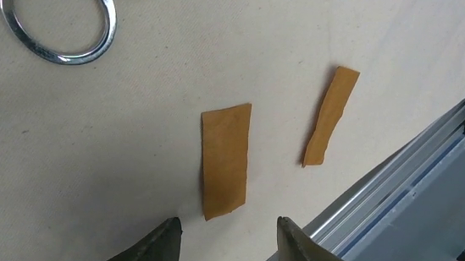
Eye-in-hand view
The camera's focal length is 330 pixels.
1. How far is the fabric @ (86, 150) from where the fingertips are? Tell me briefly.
Looks like 6.6 cm.
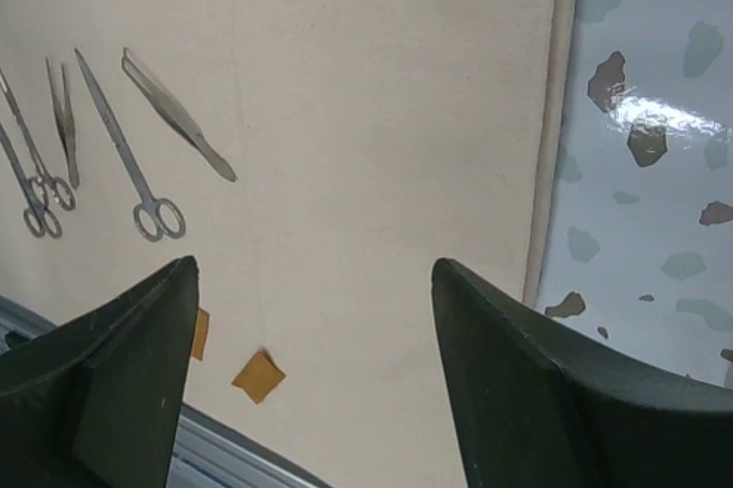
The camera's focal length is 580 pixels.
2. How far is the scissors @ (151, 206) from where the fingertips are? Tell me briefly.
Looks like 26.5 cm.
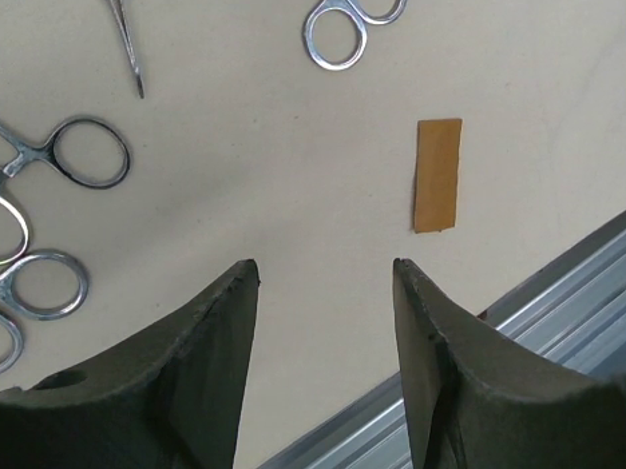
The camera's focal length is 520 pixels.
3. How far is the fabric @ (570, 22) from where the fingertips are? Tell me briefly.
Looks like 19.7 cm.
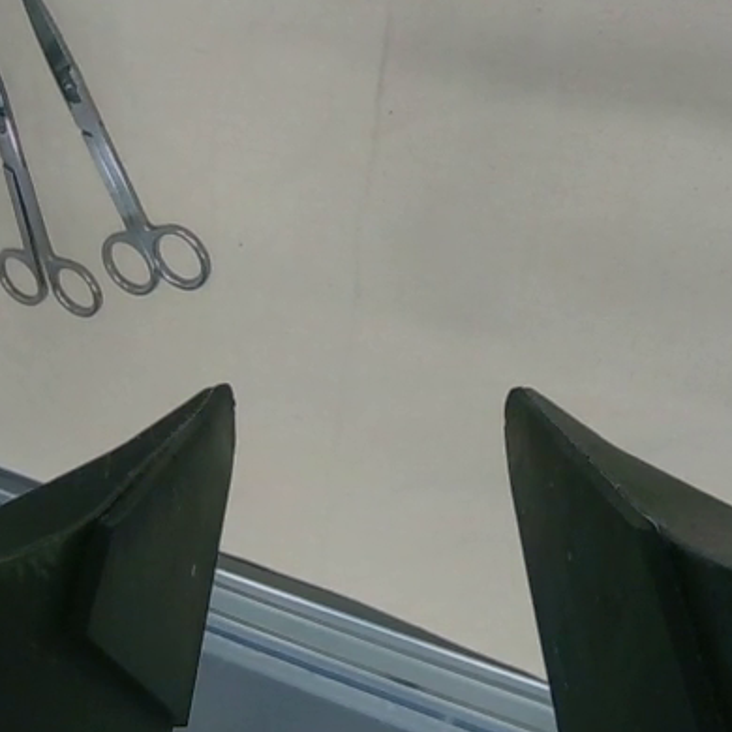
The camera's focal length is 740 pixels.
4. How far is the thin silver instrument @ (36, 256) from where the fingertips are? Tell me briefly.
Looks like 24.0 cm.
